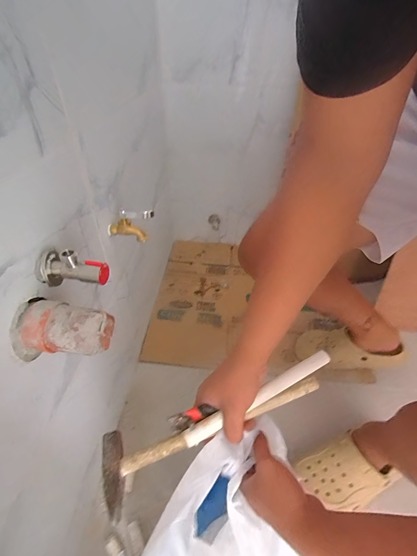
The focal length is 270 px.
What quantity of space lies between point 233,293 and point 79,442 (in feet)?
2.030

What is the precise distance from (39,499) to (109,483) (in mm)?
275

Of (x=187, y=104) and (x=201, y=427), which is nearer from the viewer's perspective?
(x=201, y=427)

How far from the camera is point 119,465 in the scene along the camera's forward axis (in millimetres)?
357

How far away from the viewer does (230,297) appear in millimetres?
976

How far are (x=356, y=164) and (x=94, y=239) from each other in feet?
1.334

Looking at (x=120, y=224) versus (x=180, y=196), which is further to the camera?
(x=180, y=196)

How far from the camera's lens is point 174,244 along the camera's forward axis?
1.176 metres

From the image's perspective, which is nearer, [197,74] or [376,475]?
[376,475]

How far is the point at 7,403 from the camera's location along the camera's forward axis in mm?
509

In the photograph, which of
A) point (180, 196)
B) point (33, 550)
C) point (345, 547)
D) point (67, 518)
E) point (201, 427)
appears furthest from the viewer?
point (180, 196)

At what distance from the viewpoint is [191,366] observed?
2.592 ft

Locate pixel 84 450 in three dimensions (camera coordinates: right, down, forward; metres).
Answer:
(-0.258, 0.360, 0.571)

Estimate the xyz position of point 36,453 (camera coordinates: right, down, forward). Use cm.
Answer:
(-32.5, 33.2, 51.9)

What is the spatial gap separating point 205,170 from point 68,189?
2.357 feet

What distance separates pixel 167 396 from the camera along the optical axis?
2.366 ft

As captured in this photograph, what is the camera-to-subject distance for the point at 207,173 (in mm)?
1028

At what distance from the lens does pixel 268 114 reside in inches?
33.47

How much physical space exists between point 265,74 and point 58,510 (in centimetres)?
113.9

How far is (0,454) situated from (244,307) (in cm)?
70.6

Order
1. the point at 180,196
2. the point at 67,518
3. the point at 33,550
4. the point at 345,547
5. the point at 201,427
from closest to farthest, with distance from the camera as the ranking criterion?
the point at 345,547 → the point at 201,427 → the point at 33,550 → the point at 67,518 → the point at 180,196

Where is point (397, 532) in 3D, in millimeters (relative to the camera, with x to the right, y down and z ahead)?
(157, 211, 228)

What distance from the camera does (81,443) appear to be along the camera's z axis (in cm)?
57.4
